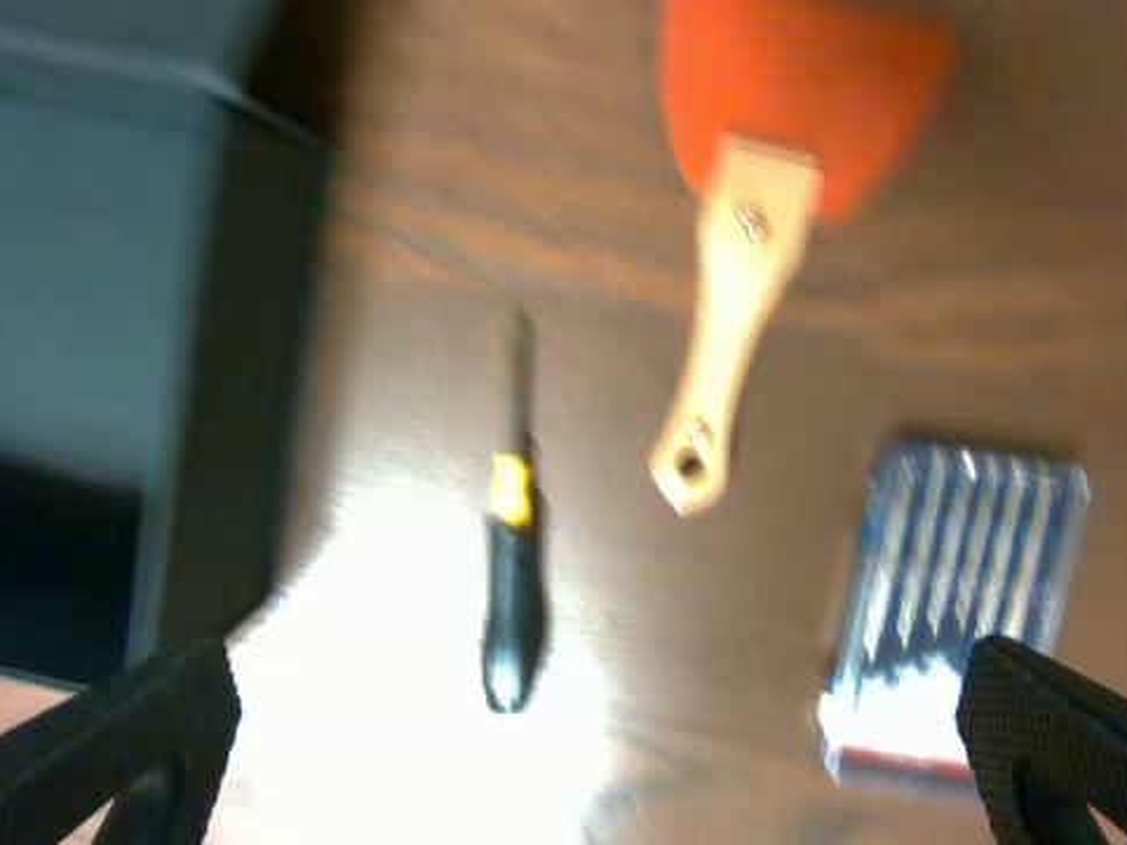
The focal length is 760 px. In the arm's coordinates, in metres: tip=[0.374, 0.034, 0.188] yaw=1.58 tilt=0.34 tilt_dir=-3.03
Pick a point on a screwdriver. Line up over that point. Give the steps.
Screwdriver: at (517, 597)
Where the gripper would land: (612, 465)
Error right in the picture ≈ -0.034 m
Error up in the picture ≈ -0.048 m
Picture right, in the arm's axes = (cos(yaw), sin(yaw)) = (cos(1.58), sin(1.58)) = (-0.009, 1.000)
Picture up, in the arm's axes = (-sin(yaw), cos(yaw)) = (-1.000, -0.009)
Move = error right × picture right + error up × picture up = -0.034 × (-0.009, 1.000) + (-0.048) × (-1.000, -0.009) = (0.048, -0.034) m
Target = tip + move = (0.374, 0.034) + (0.048, -0.034) = (0.422, 0.000) m
Distance to move = √(0.048² + (-0.034)²) = 0.059 m
Lined up before the move (within 0.02 m)? 0.059 ≥ 0.02, so no
